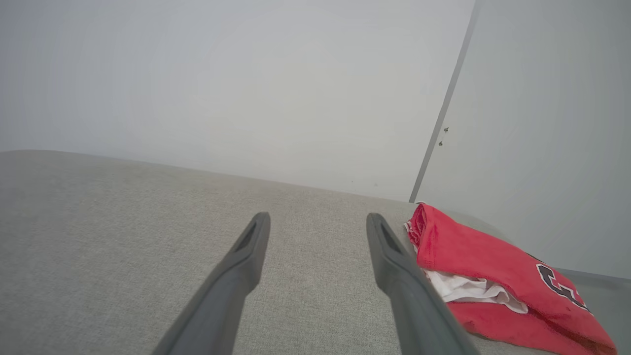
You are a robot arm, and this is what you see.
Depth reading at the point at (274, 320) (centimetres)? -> ~22.0 cm
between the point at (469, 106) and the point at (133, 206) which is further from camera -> The point at (469, 106)
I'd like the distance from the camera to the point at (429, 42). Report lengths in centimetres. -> ~51.5 cm
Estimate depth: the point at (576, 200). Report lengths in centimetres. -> ~69.0 cm
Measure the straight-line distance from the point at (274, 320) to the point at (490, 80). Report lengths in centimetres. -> ~68.8 cm
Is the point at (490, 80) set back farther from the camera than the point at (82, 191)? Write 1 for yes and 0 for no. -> 1
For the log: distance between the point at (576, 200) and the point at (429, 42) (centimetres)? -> ~66.0 cm
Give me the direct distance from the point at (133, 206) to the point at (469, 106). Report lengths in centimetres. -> ~72.8 cm
